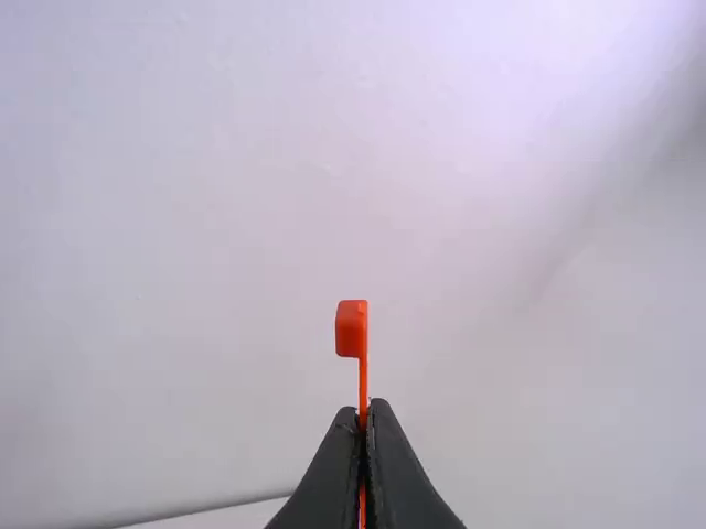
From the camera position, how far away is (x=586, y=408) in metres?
0.864

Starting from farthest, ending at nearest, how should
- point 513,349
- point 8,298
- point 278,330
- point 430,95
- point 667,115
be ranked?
point 513,349
point 667,115
point 278,330
point 430,95
point 8,298

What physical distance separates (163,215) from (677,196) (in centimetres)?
99.1

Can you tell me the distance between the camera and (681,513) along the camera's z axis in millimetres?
741

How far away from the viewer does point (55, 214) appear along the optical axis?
0.323m

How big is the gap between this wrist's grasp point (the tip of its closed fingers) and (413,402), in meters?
0.875

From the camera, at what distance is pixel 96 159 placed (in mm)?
318

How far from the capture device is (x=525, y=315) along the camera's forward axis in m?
0.978

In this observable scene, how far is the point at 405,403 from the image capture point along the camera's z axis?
0.907 metres

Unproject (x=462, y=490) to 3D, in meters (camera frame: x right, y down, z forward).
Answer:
(0.220, 0.490, 0.941)

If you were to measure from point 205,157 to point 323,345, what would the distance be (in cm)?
33.1

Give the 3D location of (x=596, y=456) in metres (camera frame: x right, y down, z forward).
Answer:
(0.455, 0.367, 0.830)

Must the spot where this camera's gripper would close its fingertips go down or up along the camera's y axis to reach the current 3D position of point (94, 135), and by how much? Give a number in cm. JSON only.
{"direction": "up", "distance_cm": 13.1}

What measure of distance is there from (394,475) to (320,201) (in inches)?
16.25

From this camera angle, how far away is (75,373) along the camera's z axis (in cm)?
41.3

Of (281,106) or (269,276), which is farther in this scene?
(269,276)

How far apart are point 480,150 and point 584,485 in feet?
2.269

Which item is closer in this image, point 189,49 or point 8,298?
point 189,49

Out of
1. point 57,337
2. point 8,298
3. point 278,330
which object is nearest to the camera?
point 8,298

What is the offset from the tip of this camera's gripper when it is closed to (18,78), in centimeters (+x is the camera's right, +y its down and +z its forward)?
(-21.7, -15.4, 17.4)

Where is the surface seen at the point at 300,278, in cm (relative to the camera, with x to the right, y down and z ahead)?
(-7.3, 1.1, 51.1)

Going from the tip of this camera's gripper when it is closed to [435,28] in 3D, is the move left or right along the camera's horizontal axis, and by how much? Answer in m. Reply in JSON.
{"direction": "right", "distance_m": 0.070}

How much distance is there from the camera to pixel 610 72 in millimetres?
623

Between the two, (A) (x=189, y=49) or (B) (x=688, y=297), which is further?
(B) (x=688, y=297)

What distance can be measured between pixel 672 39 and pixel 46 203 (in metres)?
0.858

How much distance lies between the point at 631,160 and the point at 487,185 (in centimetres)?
42.4

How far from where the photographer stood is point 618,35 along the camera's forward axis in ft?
1.917
